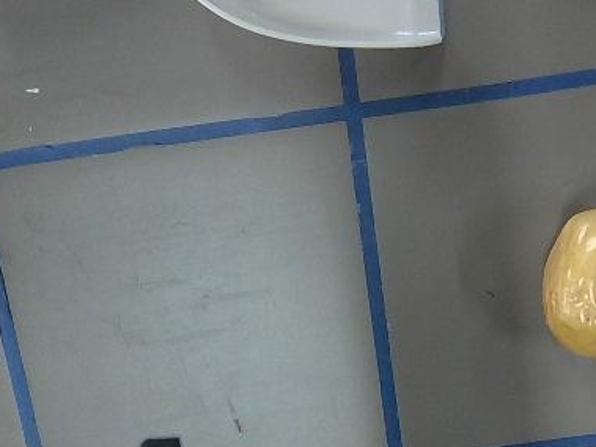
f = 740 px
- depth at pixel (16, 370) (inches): 19.4
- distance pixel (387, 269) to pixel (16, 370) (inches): 9.9
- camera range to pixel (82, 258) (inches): 18.9
